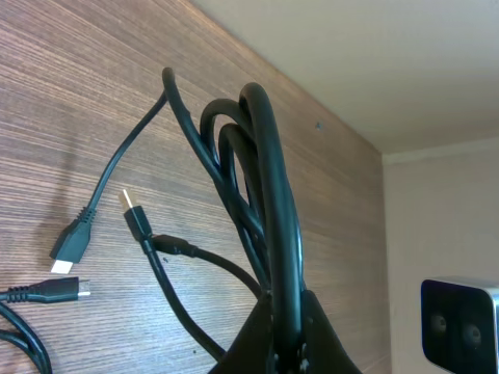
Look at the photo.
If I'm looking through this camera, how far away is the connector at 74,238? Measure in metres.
0.262 metres
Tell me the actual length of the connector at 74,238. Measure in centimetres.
5.3 centimetres
